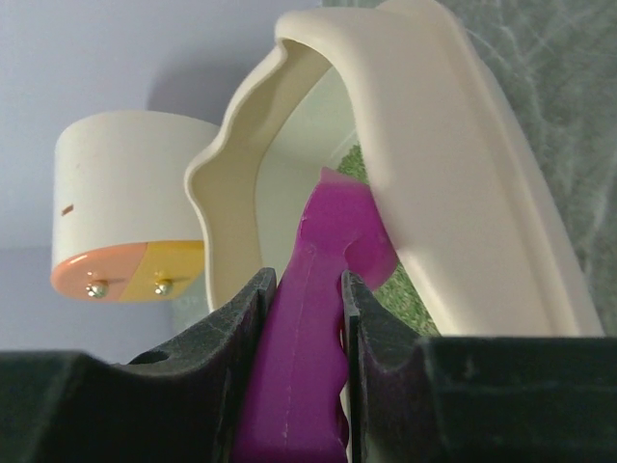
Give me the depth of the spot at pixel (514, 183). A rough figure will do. about 19 centimetres
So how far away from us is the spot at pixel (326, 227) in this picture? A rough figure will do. about 18 centimetres
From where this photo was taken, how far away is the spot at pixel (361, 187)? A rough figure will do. about 19 centimetres
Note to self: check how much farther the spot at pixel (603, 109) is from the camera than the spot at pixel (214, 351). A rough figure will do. about 15 centimetres
